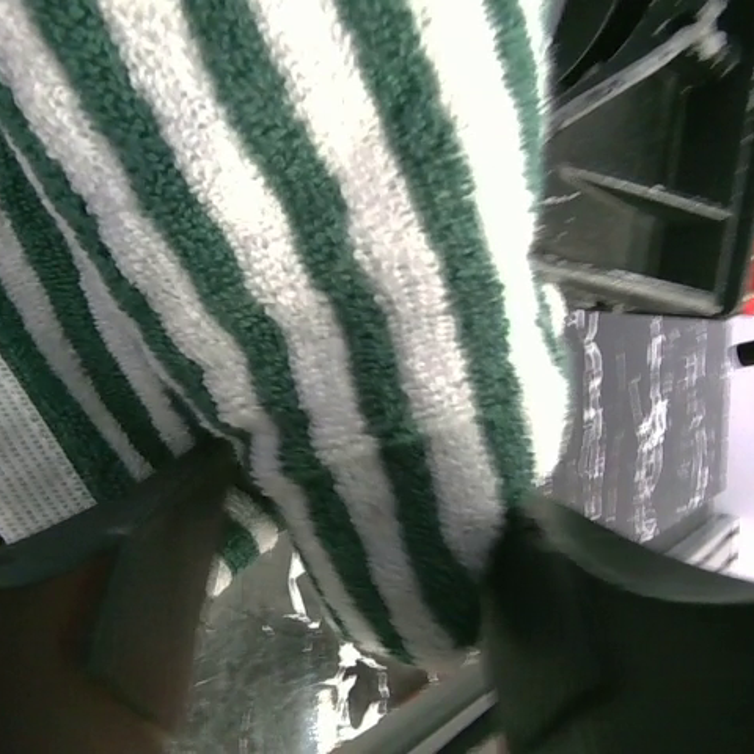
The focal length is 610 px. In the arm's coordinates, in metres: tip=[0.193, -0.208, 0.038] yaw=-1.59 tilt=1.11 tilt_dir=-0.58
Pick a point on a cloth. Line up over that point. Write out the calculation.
Cloth: pixel (167, 223)
Spot straight below the gripper: (249, 449)
Offset right in the image ≈ -0.066 m
Offset up in the image ≈ 0.040 m
Image right, in the arm's axes = (cos(yaw), sin(yaw)) = (cos(-1.59), sin(-1.59)) = (-0.019, -1.000)
Image up, in the arm's axes = (-sin(yaw), cos(yaw)) = (1.000, -0.019)
Move = offset right × image right + offset up × image up = -0.066 × (-0.019, -1.000) + 0.040 × (1.000, -0.019) = (0.041, 0.065) m
New position = tip + move = (0.193, -0.208) + (0.041, 0.065) = (0.234, -0.143) m
Length of the move = √(0.041² + 0.065²) = 0.077 m
Already lined up (within 0.02 m)? 0.077 ≥ 0.02, so no
